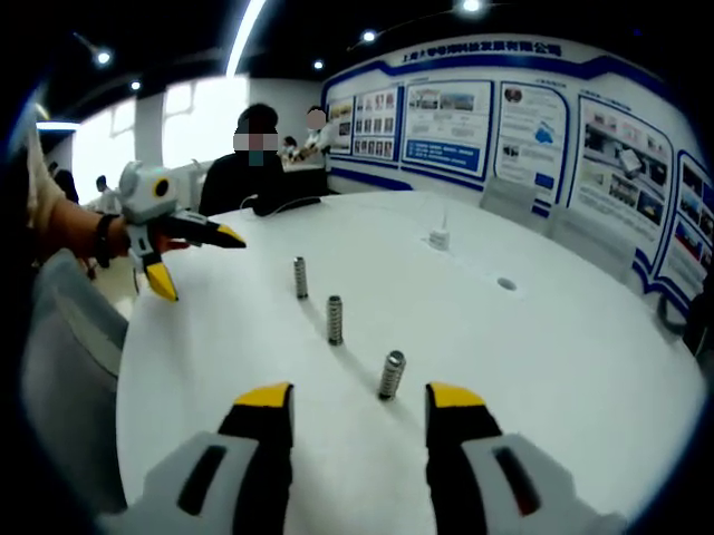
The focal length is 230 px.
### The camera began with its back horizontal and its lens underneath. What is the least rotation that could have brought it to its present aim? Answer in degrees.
~61°

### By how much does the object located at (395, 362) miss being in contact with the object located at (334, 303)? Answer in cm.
~6.8 cm

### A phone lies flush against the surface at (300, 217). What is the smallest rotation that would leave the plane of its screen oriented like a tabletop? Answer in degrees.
~0°

